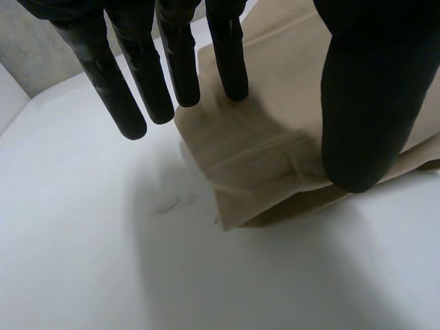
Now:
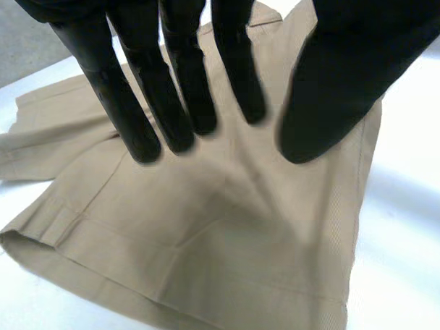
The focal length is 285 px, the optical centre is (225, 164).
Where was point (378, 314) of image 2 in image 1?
out of view
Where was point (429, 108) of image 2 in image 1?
out of view
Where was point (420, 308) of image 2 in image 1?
out of view
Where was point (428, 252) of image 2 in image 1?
out of view
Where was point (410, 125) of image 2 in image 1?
out of view
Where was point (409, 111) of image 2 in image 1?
out of view
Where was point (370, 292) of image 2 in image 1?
out of view
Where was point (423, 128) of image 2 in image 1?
out of view
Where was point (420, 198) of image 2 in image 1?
out of view
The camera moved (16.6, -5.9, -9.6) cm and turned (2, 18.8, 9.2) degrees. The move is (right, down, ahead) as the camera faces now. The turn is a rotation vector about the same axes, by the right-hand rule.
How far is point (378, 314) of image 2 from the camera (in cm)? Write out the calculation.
Match in image 1: out of view, so can't triangulate
Depth by eye: about 21.5 cm
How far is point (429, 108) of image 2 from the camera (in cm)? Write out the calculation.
Match in image 1: out of view, so can't triangulate
Depth by eye: about 32.1 cm
